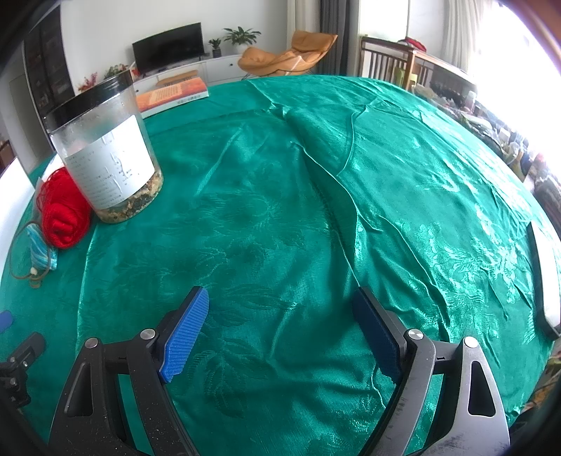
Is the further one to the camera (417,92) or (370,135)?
(417,92)

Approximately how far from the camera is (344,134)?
0.726 feet

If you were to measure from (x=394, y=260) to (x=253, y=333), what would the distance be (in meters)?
0.097

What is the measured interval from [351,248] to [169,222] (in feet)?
0.431

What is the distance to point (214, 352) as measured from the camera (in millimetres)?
95

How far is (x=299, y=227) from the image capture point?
0.144 m

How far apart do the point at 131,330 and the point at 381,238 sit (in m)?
0.173

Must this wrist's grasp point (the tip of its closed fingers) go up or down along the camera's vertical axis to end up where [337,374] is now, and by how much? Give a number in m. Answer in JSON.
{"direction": "down", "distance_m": 0.033}

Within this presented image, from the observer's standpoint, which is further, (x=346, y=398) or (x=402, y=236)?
(x=402, y=236)

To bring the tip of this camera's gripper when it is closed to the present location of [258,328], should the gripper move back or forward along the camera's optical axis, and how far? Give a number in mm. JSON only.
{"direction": "back", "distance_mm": 25}

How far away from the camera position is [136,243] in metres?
0.139

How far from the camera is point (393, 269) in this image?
120 mm

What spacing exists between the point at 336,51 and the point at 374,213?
2.609 m

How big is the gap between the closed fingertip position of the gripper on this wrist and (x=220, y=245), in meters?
0.048

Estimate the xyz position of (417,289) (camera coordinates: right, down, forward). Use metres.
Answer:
(0.086, 0.035, 0.110)

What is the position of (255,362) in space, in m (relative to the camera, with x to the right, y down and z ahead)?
(-0.011, 0.065, 0.093)

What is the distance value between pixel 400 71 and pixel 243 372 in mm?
2340

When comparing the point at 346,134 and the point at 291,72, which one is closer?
the point at 346,134

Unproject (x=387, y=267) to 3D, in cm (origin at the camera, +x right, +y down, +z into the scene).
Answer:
(6.9, 2.2, 12.2)

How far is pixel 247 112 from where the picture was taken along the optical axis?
0.274 meters

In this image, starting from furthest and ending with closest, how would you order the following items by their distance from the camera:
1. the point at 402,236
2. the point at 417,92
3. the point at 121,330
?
the point at 417,92 → the point at 402,236 → the point at 121,330

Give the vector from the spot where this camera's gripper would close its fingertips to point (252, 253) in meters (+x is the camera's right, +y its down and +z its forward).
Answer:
(-0.017, -0.024, 0.003)

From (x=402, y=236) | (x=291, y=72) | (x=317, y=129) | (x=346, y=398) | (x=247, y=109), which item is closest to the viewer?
(x=346, y=398)

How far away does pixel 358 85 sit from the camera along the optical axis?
1.324 feet

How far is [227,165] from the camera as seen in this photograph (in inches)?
7.46

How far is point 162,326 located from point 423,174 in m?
0.249

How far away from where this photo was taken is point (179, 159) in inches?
8.01
